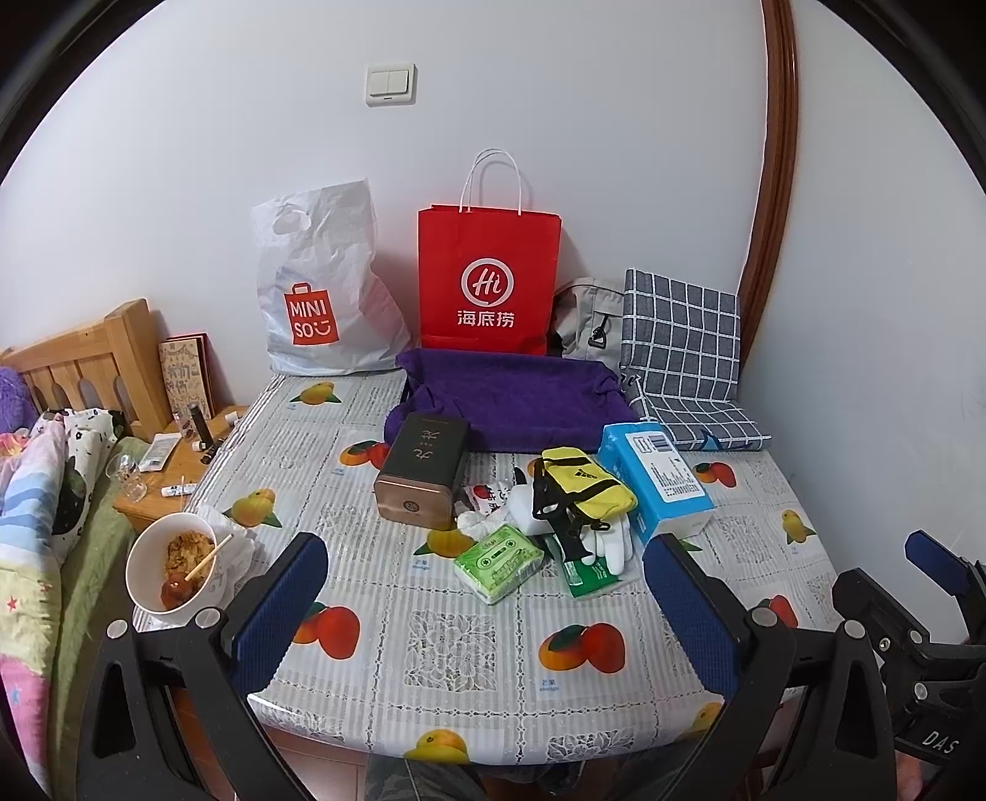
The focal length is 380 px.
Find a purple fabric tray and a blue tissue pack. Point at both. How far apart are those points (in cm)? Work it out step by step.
Purple fabric tray: at (522, 404), depth ≈ 58.7 cm
Blue tissue pack: at (638, 455), depth ≈ 42.9 cm
Gap across the image ≈ 14.5 cm
Depth gap = 58.7 - 42.9 = 15.8 cm
Distance = sqrt(gap across the image^2 + depth gap^2) = sqrt(14.5^2 + 15.8^2) = 21.4 cm
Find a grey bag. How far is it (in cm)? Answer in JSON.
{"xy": [586, 321], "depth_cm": 65.2}
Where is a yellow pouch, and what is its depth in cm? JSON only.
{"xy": [573, 471], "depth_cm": 37.8}
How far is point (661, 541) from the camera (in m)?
0.098
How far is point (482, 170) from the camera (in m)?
0.572
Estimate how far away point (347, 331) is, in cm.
54.5
